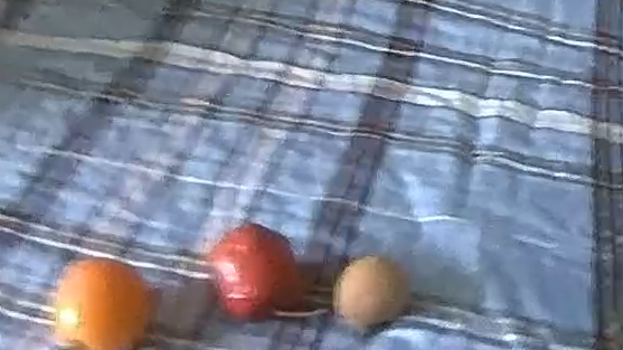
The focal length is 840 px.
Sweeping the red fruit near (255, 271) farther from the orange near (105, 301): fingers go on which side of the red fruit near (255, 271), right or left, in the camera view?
Left.
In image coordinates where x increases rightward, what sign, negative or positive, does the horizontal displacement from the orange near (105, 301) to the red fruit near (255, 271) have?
Positive.
